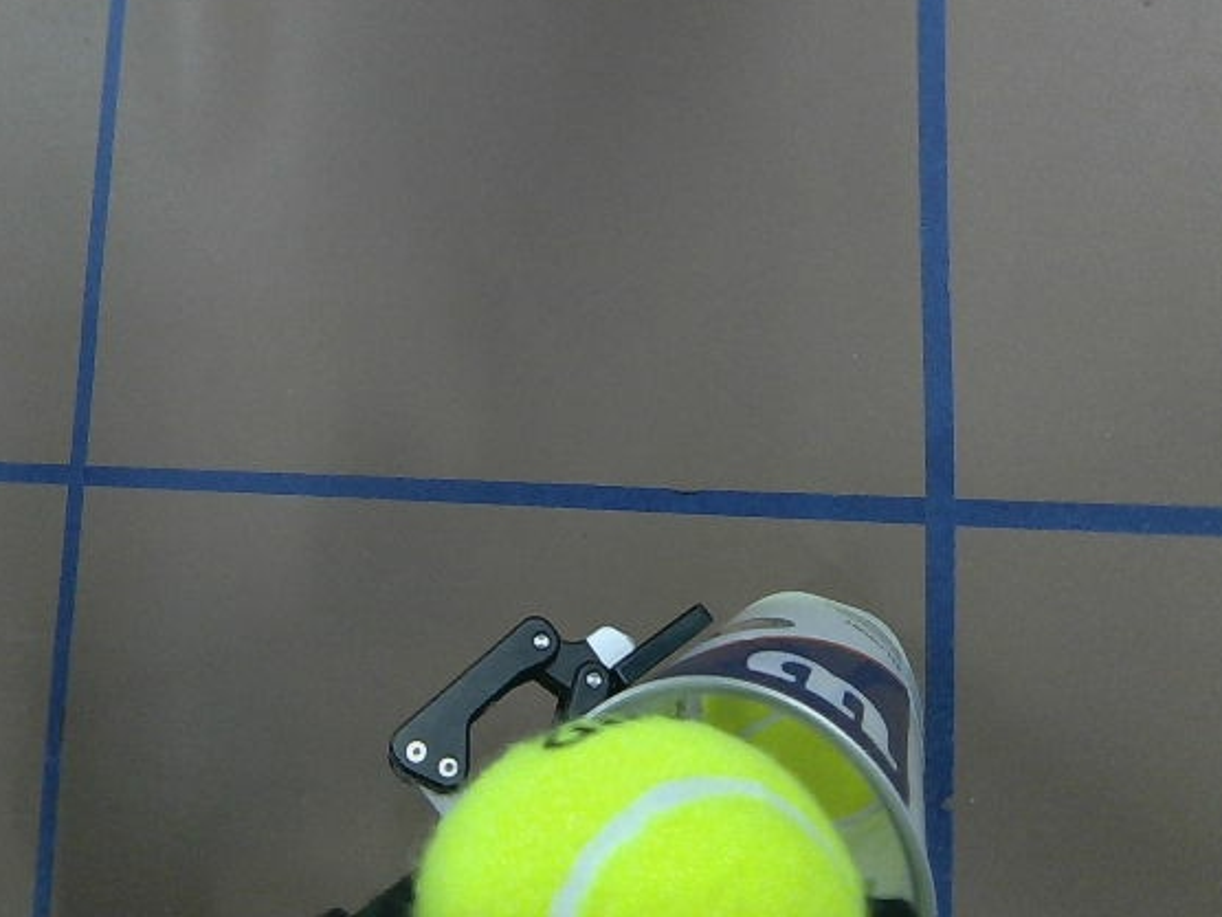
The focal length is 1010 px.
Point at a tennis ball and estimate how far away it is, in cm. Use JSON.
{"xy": [656, 816], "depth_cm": 10.8}
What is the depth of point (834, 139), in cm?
39.9
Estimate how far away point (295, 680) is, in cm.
45.3
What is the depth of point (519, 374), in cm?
43.2
